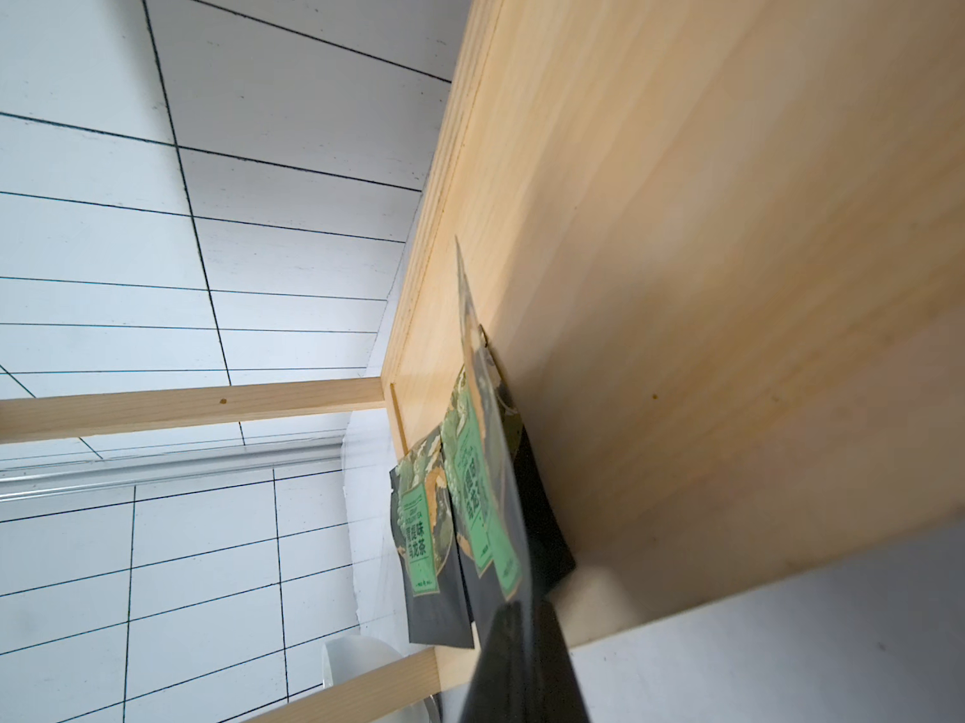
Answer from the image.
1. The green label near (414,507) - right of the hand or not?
no
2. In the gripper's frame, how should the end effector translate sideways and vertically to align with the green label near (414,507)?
6.2 cm to the left, 7.5 cm down.
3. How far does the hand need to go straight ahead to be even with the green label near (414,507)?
About 11.9 cm.
